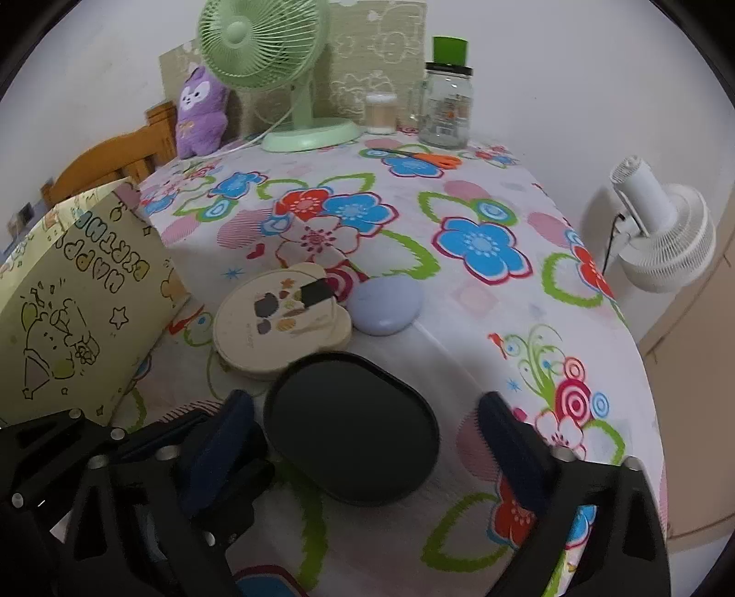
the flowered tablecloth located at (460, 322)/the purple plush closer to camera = The flowered tablecloth.
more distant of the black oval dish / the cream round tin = The cream round tin.
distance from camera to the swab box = 39.4 cm.
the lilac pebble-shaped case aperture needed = 4.4 cm.
